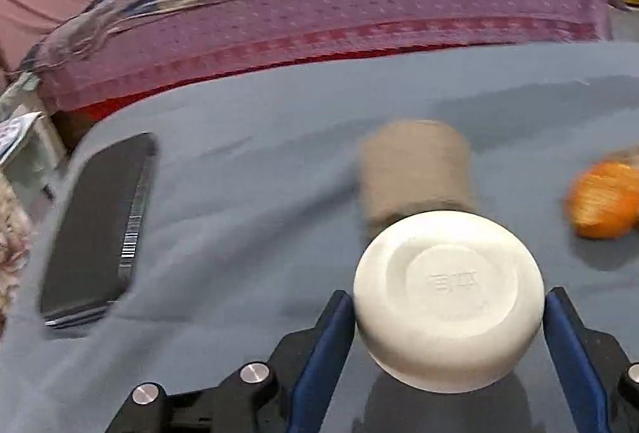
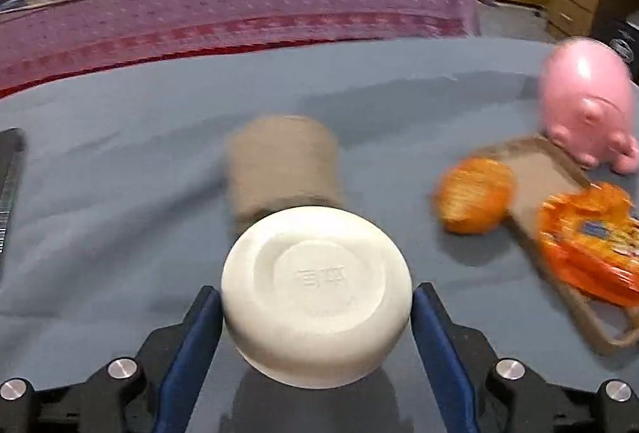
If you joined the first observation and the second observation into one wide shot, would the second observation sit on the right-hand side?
yes

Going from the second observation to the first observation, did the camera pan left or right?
left

